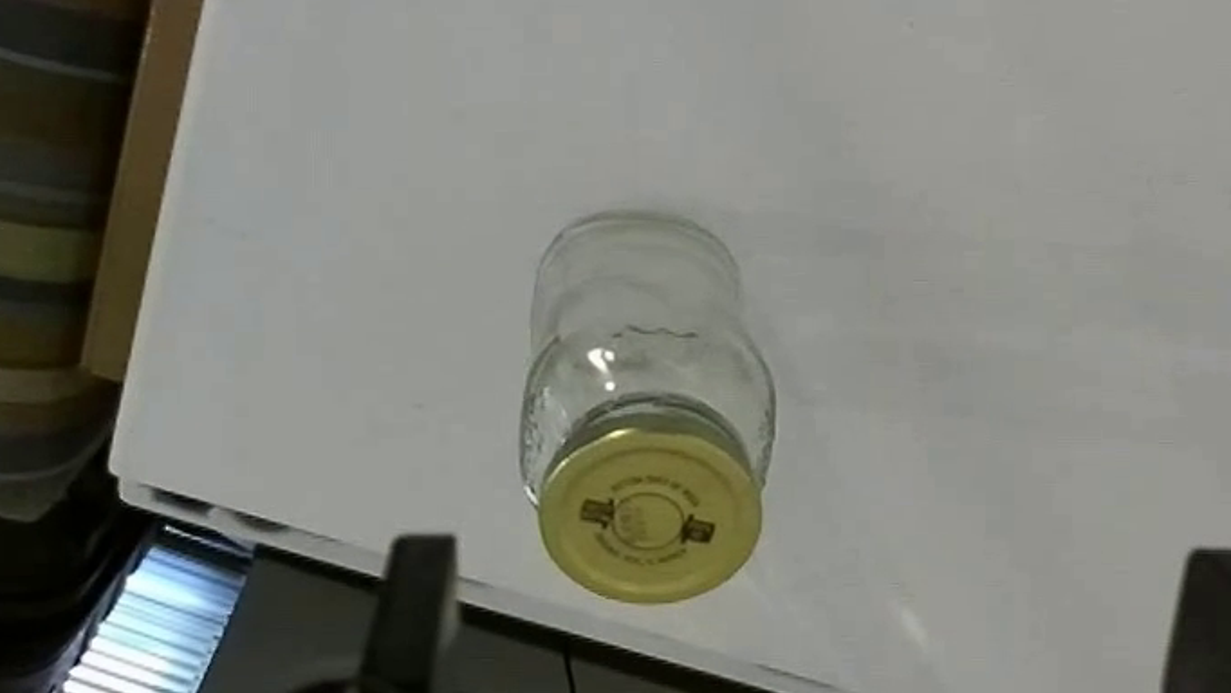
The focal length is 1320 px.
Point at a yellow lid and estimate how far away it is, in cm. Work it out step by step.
Pixel: (648, 493)
Opposite edges: (538, 512), (760, 512)
Span in the image = 760 − 538 = 222 px
True span ≈ 6.5 cm
Distance = focal length × true span ÷ span in the image = 1320 × 6.5 ÷ 222 = 38.6 cm
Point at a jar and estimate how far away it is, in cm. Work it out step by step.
Pixel: (648, 381)
Opposite edges: (527, 395), (772, 421)
Span in the image = √((772 − 527)² + (421 − 395)²) = 246 px
True span ≈ 7.6 cm
Distance = focal length × true span ÷ span in the image = 1320 × 7.6 ÷ 246 = 40.8 cm
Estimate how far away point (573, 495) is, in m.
0.38
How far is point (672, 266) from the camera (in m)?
0.47
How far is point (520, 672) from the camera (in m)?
1.15
